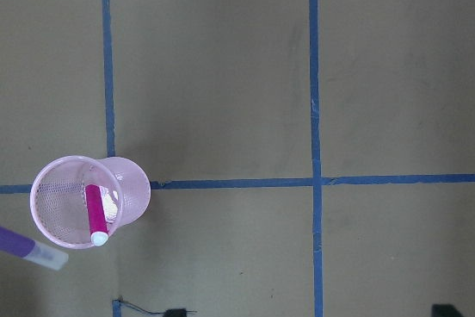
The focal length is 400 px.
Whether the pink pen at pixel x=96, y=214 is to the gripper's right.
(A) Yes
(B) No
B
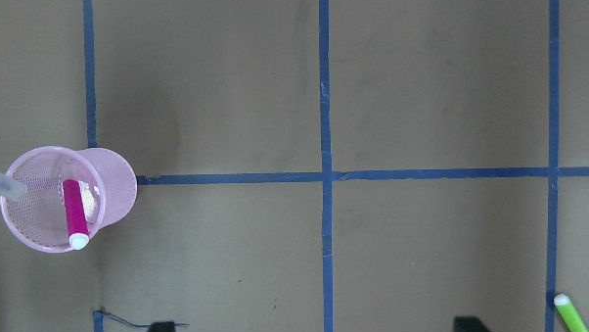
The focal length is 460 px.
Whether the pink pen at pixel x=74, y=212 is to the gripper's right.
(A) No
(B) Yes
A
